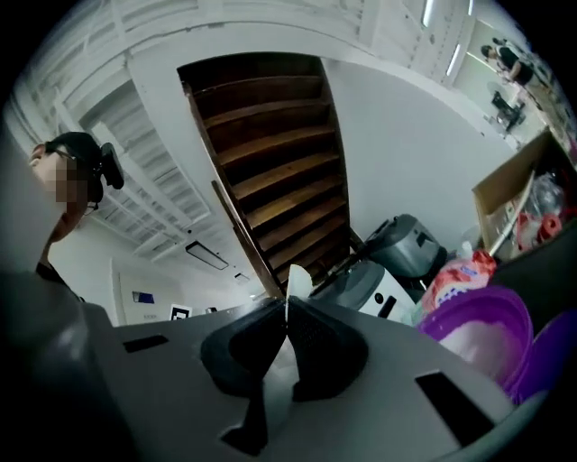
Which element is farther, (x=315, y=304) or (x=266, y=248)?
(x=266, y=248)

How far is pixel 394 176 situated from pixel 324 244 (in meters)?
1.185

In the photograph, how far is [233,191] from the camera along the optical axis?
3.195 ft

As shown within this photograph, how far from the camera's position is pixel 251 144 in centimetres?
95.7

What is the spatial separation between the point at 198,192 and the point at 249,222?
627 millimetres

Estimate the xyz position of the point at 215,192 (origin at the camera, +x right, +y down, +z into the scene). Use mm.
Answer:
(-737, -389, 1296)

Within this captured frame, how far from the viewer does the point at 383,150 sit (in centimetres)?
95.1

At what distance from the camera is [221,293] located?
10.124ft

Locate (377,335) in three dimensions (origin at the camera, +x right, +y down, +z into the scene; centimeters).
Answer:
(4.0, 4.6, 4.4)

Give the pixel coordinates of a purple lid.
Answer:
(543, 353)

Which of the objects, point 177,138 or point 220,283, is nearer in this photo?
point 177,138

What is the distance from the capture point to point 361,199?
145.9 cm

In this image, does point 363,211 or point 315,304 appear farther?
point 363,211

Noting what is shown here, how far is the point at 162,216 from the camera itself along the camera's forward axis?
1083mm

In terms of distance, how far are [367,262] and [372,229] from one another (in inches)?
43.07

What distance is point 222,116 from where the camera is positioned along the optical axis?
2.484 feet

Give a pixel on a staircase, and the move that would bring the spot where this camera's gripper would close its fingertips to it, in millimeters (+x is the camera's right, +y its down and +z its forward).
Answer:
(271,163), offset (-126, -640, 1025)

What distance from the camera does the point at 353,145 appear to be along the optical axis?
116.4cm

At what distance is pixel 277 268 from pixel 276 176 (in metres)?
0.958
